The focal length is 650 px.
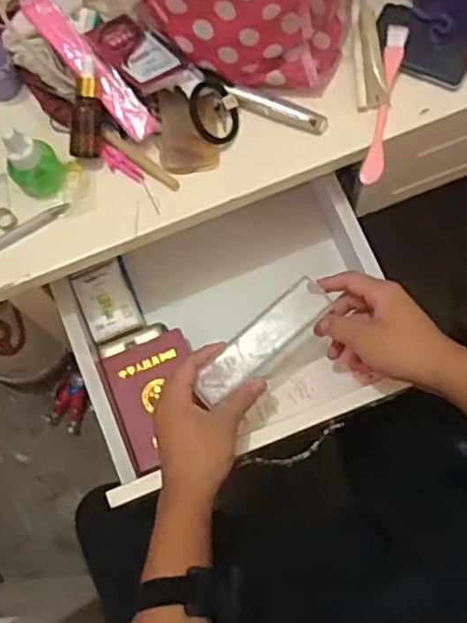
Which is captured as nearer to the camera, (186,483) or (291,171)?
(186,483)

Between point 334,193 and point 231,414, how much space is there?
264 mm

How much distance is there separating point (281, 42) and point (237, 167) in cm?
11.3

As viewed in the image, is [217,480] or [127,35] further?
[127,35]

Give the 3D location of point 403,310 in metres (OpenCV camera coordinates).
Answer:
(0.141, 0.000, 0.540)

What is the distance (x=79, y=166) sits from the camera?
0.604 meters

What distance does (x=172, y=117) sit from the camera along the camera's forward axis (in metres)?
0.611

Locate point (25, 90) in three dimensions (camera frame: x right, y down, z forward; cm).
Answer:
(-19.7, -20.8, 63.3)

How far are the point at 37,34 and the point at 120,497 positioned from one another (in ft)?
1.386

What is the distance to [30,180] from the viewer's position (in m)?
0.595

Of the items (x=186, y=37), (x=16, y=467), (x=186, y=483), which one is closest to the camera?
(x=186, y=483)

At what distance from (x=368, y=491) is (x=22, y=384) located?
830mm

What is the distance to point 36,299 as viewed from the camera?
28.67 inches

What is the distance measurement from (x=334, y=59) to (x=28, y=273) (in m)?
0.347

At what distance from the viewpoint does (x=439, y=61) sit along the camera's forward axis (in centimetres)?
61.5

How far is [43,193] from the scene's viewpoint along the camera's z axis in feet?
1.974

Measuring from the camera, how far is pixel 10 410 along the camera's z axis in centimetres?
125.2

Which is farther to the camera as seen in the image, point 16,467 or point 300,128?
point 16,467

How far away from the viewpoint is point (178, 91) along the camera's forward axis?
23.57 inches

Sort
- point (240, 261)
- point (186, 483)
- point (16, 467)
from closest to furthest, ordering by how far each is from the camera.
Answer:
point (186, 483) → point (240, 261) → point (16, 467)

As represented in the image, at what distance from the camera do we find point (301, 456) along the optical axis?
0.654m

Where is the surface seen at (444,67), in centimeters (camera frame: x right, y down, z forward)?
(19.5, -22.3, 61.5)

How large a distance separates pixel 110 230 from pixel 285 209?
0.697 ft
